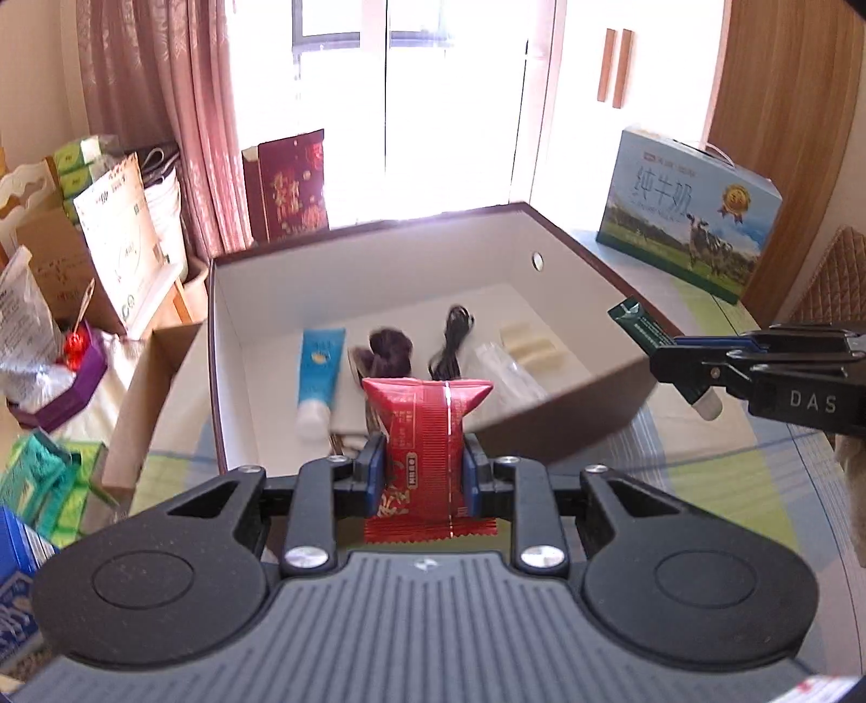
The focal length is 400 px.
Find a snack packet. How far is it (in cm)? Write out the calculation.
Position in the image: (428, 455)
Edges: (428, 380), (430, 539)
Span in pixels = sqrt((430 - 428)^2 + (539 - 380)^2) = 159 px
True span: about 5.4 cm
Depth = focal length * true span / span in pixels = 400 * 5.4 / 159 = 13.6 cm
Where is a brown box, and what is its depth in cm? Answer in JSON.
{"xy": [574, 403], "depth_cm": 24.8}
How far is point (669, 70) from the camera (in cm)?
57.1
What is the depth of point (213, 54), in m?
0.96
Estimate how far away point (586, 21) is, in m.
0.85
